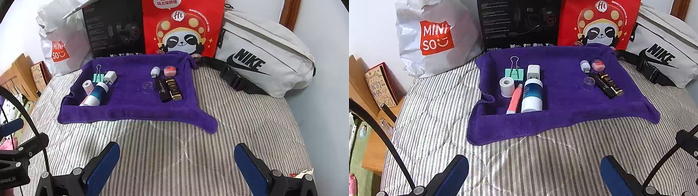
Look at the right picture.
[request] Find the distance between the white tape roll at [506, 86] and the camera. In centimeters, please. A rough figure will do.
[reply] Roughly 30 centimeters from the viewpoint.
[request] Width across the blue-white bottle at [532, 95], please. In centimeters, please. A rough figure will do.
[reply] It measures about 3 centimeters.
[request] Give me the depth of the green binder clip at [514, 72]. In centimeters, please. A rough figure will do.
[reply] The green binder clip at [514, 72] sits about 34 centimeters away.
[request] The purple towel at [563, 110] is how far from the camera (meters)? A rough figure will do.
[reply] It's about 0.26 meters away.
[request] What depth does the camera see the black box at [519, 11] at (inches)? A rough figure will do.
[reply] The camera is 13 inches from the black box at [519, 11].
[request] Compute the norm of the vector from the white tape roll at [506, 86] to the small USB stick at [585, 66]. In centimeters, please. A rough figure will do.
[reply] Close to 20 centimeters.
